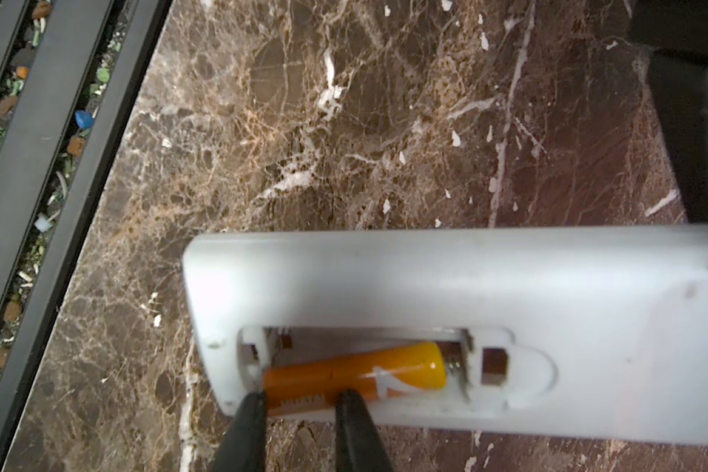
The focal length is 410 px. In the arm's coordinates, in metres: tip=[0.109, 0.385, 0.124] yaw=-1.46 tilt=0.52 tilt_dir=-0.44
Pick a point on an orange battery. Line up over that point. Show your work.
Orange battery: at (397, 371)
Going straight down, the gripper lands at: (293, 414)
Gap right in the image ≈ 0.021 m
Gap up in the image ≈ 0.011 m
Image right, in the arm's axes = (cos(yaw), sin(yaw)) = (cos(-1.46), sin(-1.46)) = (0.111, -0.994)
Image up, in the arm's axes = (-sin(yaw), cos(yaw)) = (0.994, 0.111)
Move = gap right × image right + gap up × image up = 0.021 × (0.111, -0.994) + 0.011 × (0.994, 0.111) = (0.013, -0.020) m
New position = tip + move = (0.109, 0.385) + (0.013, -0.020) = (0.122, 0.365) m
Length of the move = √(0.013² + (-0.020)²) = 0.024 m
Lined up before the move (within 0.02 m)? 0.024 ≥ 0.02, so no
